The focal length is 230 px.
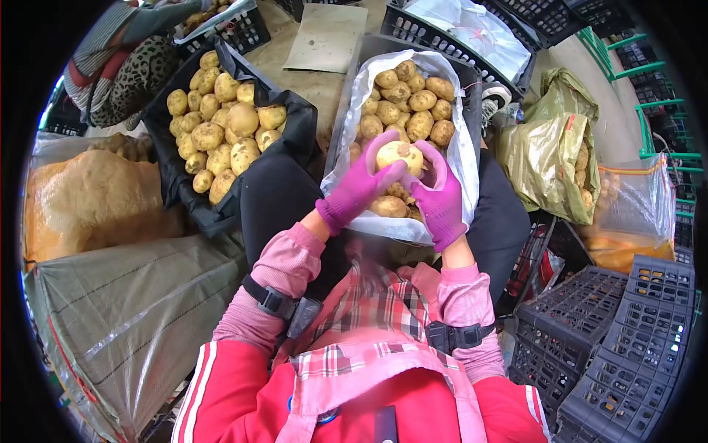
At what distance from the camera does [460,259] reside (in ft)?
1.01

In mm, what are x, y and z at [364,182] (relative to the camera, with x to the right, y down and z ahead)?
(1, -73, 293)

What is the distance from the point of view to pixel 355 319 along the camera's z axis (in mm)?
395

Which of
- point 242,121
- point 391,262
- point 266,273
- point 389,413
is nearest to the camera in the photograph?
point 389,413

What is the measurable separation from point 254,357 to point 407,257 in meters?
0.58

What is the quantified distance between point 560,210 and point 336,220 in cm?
55.9

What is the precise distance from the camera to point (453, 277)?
316 mm

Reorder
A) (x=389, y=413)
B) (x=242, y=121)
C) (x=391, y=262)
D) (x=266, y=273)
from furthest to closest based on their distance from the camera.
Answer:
(x=391, y=262) → (x=242, y=121) → (x=266, y=273) → (x=389, y=413)

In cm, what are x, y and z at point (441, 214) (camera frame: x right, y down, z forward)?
(10.5, -3.3, 29.6)

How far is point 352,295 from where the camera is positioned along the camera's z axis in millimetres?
416

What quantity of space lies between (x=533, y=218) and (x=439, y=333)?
1.790ft

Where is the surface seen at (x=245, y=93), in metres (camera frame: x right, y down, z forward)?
(-0.289, -0.353, 0.410)

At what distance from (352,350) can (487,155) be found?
0.56 meters

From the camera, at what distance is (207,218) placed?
1.365 feet

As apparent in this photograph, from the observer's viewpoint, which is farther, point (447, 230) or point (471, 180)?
point (471, 180)

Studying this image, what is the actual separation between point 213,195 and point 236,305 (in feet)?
1.04

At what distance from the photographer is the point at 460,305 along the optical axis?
1.008 ft

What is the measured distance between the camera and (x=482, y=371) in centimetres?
26.7

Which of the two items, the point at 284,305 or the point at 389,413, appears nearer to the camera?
the point at 389,413

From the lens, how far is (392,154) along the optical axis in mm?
301

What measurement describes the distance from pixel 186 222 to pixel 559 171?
1.13 metres

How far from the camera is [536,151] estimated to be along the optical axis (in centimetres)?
42.5
